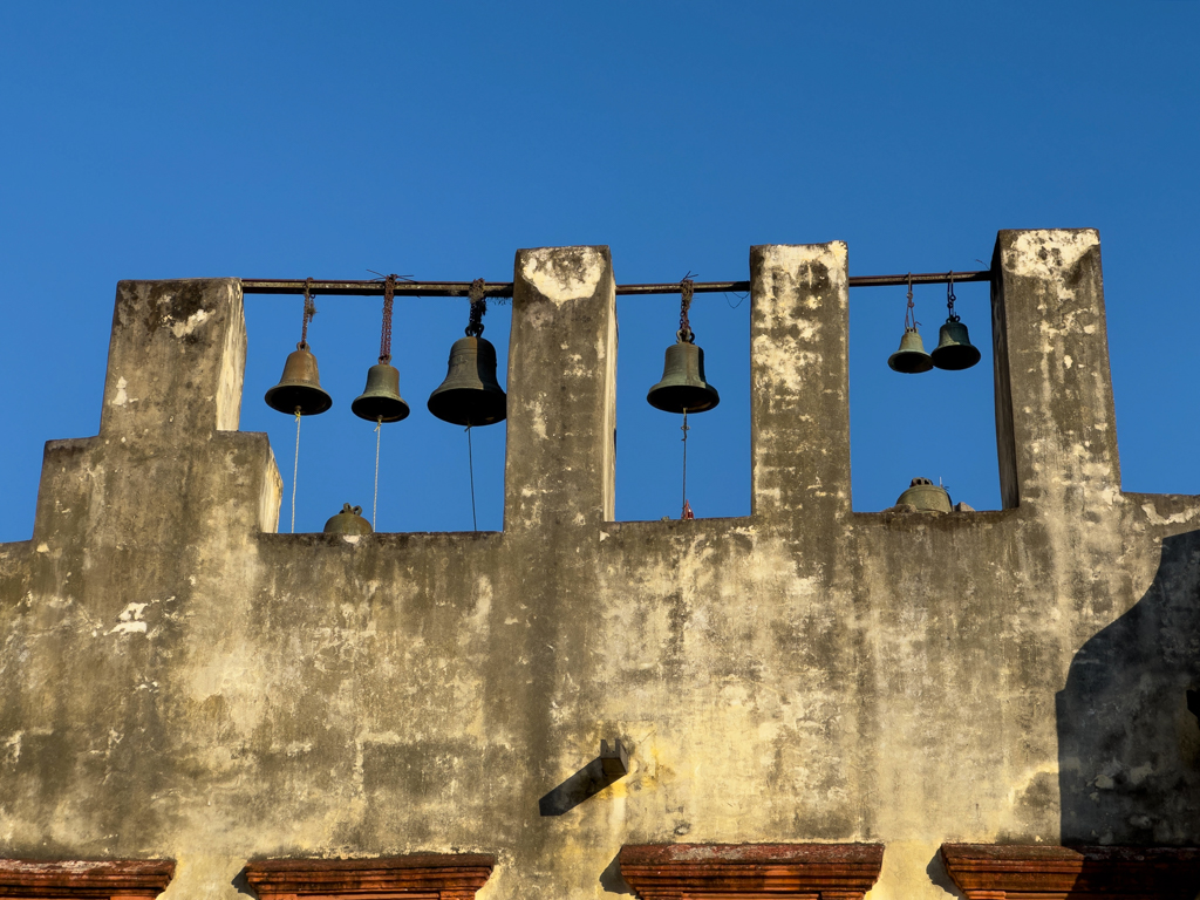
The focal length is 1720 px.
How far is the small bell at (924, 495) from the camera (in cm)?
1241.4
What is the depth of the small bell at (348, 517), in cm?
1268.8
